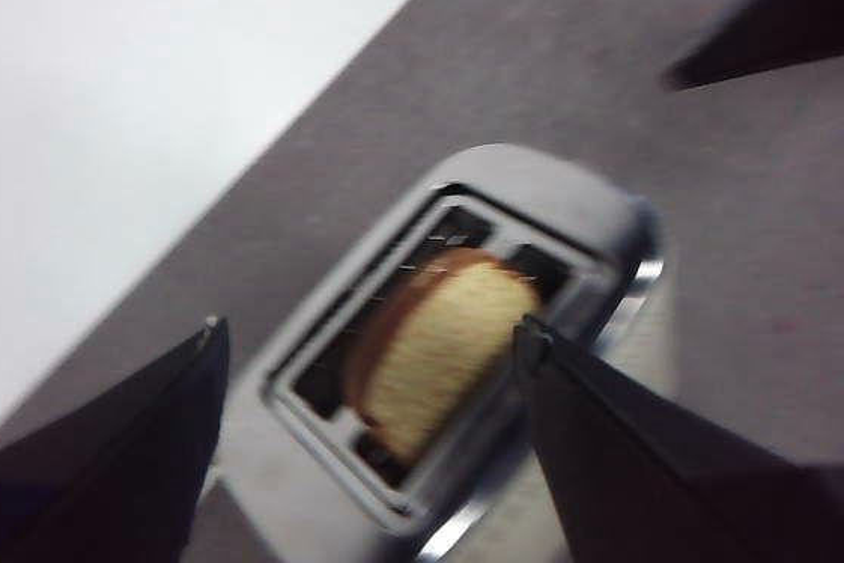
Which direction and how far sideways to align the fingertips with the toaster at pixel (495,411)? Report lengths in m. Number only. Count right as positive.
+0.058

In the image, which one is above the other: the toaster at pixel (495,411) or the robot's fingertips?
The robot's fingertips.

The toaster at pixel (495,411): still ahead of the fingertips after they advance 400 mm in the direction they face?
No.

